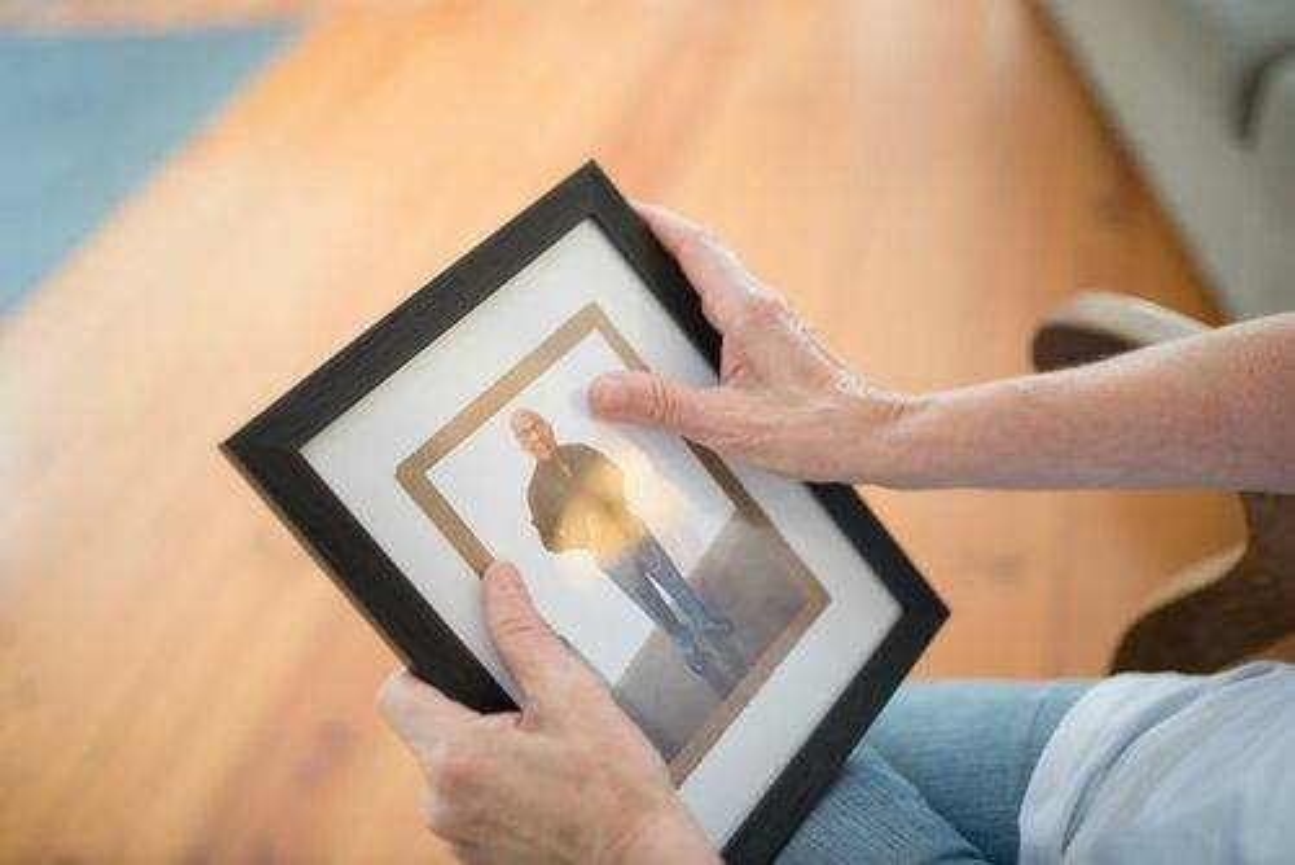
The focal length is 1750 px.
Q1. Say the depth of the photograph in frame seen at 620,542. Give it in centimetres.
A1. approximately 76.8 cm

Q2. what depth is pixel 1151,402 at
Give it in centimetres.
A2. approximately 76.7 cm

Q3. Checking: how far is pixel 506,260 from my camera right now? Give it in centimetres.
A3. approximately 73.7 cm

Q4. Report the depth value at pixel 345,542. Give it in centimetres.
A4. approximately 69.1 cm

Q5. Guess how far pixel 801,726 is from the lens. Give it in centimetres.
A5. approximately 79.1 cm

Q6. what's the real distance pixel 1151,402 to the photograph in frame seen at 620,542
Give it in centimetres.
A6. approximately 24.1 cm

